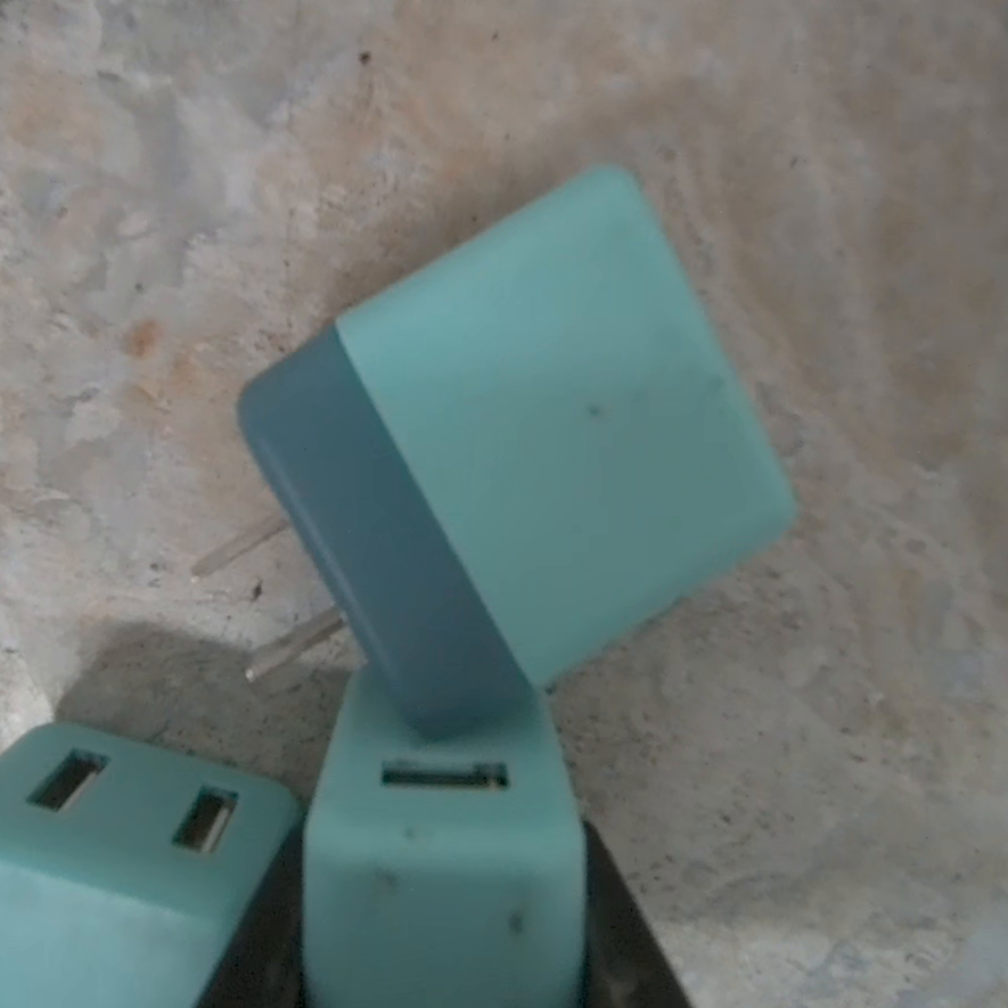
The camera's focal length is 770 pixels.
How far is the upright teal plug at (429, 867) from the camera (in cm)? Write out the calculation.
True size ≈ 2.5 cm
Endpoints: (304, 867), (586, 869)
Size in the image = √((586 − 304)² + (869 − 867)²) = 282 px
Depth = focal length × true size / size in the image = 770 × 2.5 / 282 = 6.8 cm
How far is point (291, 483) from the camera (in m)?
0.080
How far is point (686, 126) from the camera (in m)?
0.101
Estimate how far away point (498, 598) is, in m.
0.079
